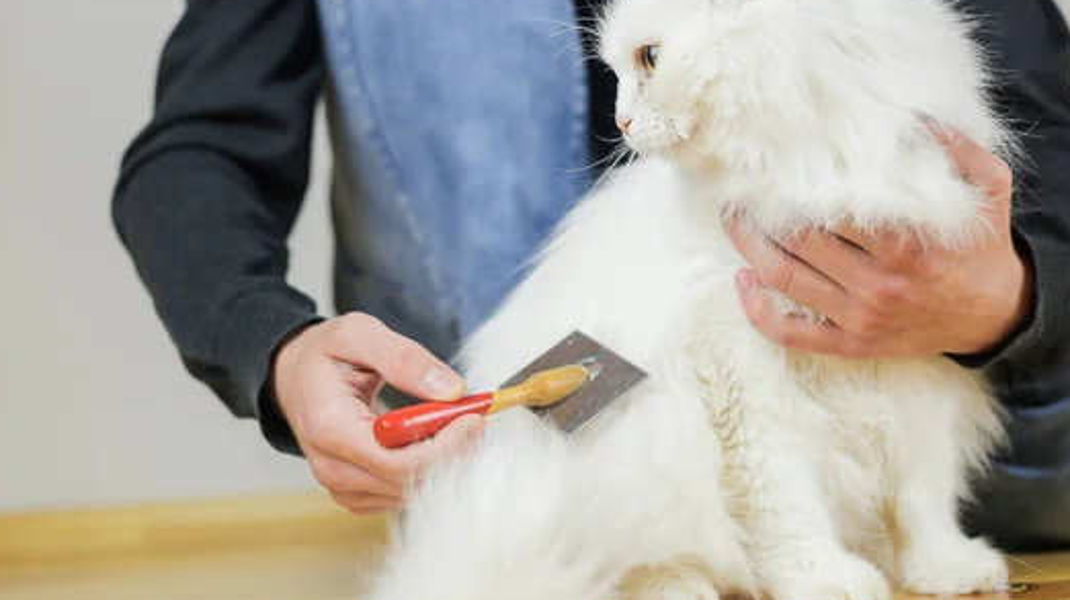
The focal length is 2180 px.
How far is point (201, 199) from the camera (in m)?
1.479
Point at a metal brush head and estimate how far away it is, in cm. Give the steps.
Location: (595, 388)
Opposite edges: (503, 388), (636, 365)
Apparent size = √((636 − 503)² + (388 − 365)²) = 135 px
Actual size ≈ 7.8 cm
Depth = focal length × actual size ÷ apparent size = 2180 × 7.8 ÷ 135 = 126.0 cm
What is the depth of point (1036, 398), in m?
1.524
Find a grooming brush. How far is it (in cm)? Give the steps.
Location: (533, 390)
Opposite edges: (374, 433), (640, 369)
Apparent size = √((640 − 374)² + (433 − 369)²) = 274 px
Actual size ≈ 15.7 cm
Depth = focal length × actual size ÷ apparent size = 2180 × 15.7 ÷ 274 = 124.9 cm
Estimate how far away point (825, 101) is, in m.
1.228
